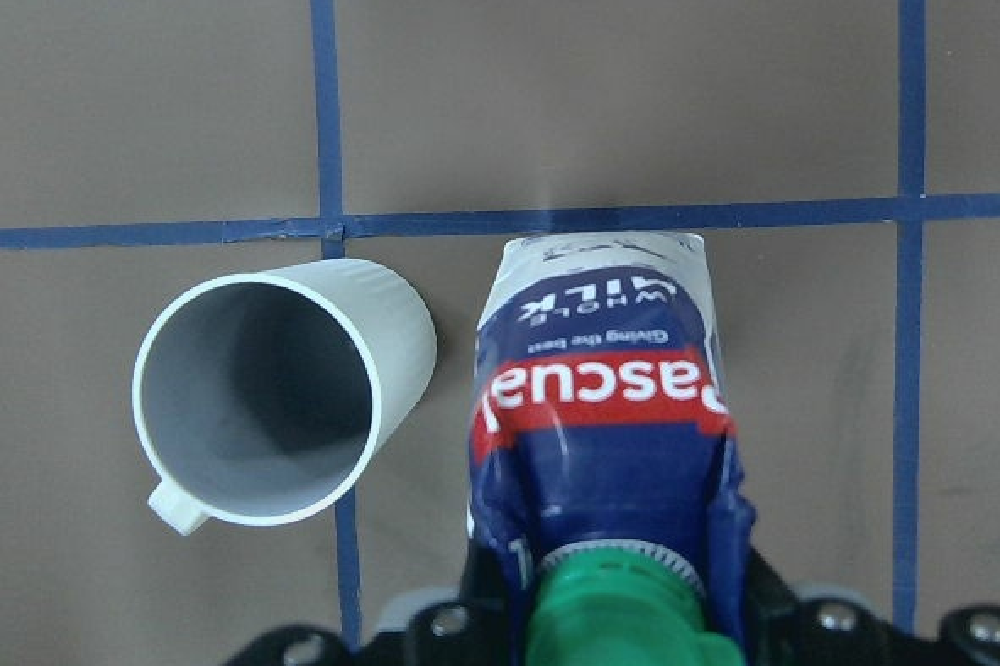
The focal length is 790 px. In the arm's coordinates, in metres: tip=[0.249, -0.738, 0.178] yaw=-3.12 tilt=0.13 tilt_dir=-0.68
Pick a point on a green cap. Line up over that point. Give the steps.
Green cap: at (618, 612)
Spot straight below the gripper: (602, 548)
Gap right in the picture ≈ 0.004 m
Gap up in the picture ≈ 0.006 m (measured in the arm's xy plane; from this camera angle, the point appears below the landing spot)
Picture right, in the arm's axes = (cos(yaw), sin(yaw)) = (cos(-3.12), sin(-3.12)) = (-1.000, -0.022)
Picture up, in the arm's axes = (-sin(yaw), cos(yaw)) = (0.022, -1.000)
Move = gap right × picture right + gap up × picture up = 0.004 × (-1.000, -0.022) + 0.006 × (0.022, -1.000) = (-0.004, -0.006) m
Goal = tip + move = (0.249, -0.738) + (-0.004, -0.006) = (0.245, -0.744) m
Distance to move = √((-0.004)² + (-0.006)²) = 0.007 m
Already lined up (within 0.02 m)? 0.007 < 0.02, so yes
